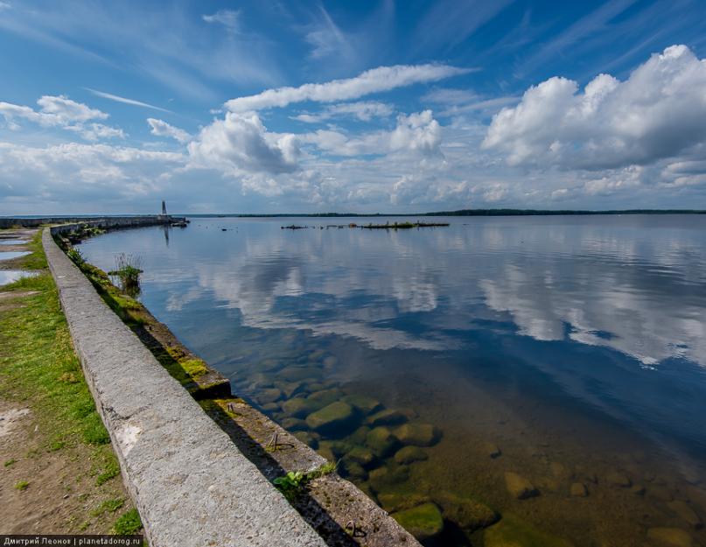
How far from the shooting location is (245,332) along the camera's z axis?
1474 cm

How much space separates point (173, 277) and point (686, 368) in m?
29.1

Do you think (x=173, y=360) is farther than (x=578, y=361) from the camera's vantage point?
No

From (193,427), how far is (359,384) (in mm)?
7070

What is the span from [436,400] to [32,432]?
8051 mm

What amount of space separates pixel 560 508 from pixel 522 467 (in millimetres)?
967

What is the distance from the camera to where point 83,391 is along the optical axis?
6.00 metres

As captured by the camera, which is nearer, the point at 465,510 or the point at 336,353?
the point at 465,510

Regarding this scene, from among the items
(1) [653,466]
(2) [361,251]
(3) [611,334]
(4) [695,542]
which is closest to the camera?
(4) [695,542]

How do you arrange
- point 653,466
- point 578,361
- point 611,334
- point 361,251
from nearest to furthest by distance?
point 653,466 → point 578,361 → point 611,334 → point 361,251

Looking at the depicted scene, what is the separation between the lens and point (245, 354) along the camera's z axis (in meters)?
12.5

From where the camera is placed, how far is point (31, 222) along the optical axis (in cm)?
6203

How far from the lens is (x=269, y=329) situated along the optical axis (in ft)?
49.5

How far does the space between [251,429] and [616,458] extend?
284 inches

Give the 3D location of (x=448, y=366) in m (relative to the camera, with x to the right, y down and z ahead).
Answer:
(3.00, 2.92, 11.66)

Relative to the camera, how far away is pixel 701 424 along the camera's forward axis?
28.2ft

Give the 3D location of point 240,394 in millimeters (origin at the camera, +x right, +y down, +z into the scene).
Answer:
(-2981, 3189, 9789)

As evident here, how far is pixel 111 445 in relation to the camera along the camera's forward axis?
4754 millimetres

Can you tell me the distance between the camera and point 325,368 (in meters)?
11.5

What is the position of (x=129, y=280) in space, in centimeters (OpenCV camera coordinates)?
(-1375, 43, 2284)

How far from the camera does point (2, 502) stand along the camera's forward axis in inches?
153

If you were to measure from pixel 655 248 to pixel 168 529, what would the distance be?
57763mm

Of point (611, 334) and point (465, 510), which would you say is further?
point (611, 334)
